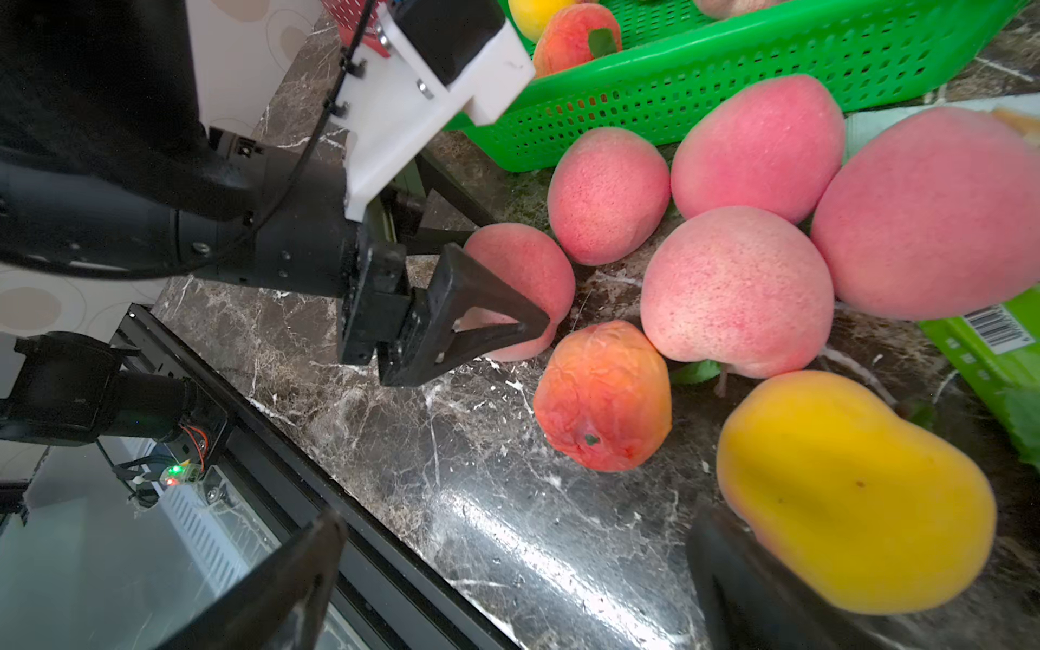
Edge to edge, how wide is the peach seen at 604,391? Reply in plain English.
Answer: Best guess: 0.06 m.
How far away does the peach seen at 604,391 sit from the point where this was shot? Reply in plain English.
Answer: About 0.17 m.
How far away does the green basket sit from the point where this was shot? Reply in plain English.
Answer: Estimated at 0.18 m.
